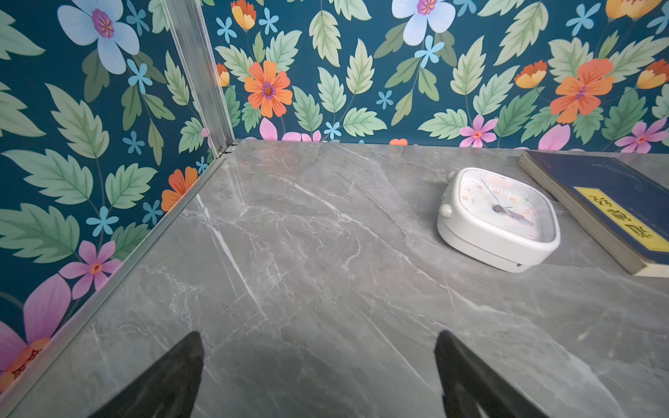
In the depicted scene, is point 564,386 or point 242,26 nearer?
point 564,386

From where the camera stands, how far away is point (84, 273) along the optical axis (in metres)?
0.264

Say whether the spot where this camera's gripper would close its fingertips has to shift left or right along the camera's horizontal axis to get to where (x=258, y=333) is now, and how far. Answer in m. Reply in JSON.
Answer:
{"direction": "left", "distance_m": 0.049}

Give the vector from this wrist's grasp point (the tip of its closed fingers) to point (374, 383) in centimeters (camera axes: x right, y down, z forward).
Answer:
(3.7, 5.8, 6.3)

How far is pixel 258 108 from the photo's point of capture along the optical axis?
0.440 metres

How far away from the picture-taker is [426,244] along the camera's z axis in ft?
0.792

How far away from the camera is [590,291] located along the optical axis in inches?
7.84

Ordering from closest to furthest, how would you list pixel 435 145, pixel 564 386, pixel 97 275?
1. pixel 564 386
2. pixel 97 275
3. pixel 435 145

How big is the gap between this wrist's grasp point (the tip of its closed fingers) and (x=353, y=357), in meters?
0.093

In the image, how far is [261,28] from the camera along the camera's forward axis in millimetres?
365

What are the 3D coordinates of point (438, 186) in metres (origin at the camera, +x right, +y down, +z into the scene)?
(0.157, -0.032, 0.313)

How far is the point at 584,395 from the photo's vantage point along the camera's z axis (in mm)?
149

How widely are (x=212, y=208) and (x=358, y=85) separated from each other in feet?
0.969

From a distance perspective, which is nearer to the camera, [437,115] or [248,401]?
[248,401]

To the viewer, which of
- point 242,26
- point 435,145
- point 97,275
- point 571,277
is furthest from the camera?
point 435,145

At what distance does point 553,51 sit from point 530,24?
53mm

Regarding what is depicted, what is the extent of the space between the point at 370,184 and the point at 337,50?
212 mm

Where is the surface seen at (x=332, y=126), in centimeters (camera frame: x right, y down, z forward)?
(2.0, -15.0, 44.1)

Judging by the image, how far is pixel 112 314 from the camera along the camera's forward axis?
0.201 m

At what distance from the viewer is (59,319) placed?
242mm

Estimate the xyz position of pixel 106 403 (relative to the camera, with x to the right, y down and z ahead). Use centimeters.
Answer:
(-14.4, 12.0, 15.6)

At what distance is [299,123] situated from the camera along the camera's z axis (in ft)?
1.464

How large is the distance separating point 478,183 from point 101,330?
368mm

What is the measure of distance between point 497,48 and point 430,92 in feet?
0.315

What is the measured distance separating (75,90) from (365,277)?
0.350 metres

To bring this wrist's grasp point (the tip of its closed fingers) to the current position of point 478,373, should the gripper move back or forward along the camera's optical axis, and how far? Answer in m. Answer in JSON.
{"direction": "back", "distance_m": 0.025}

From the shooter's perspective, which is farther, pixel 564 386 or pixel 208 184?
pixel 208 184
